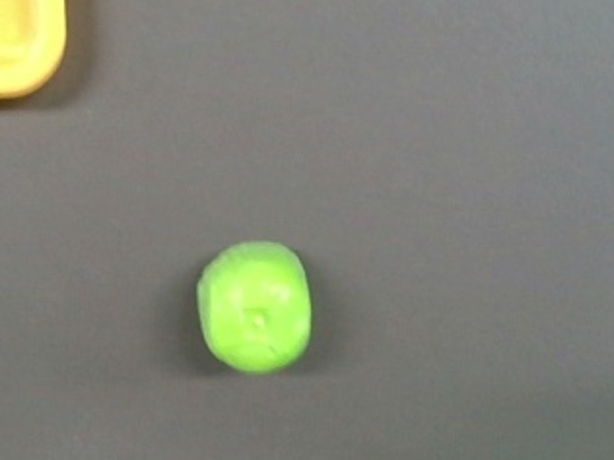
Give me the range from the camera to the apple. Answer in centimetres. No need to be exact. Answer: 41 cm
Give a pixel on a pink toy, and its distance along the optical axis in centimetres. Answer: no pink toy in this image
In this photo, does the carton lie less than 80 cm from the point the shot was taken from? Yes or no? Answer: not found
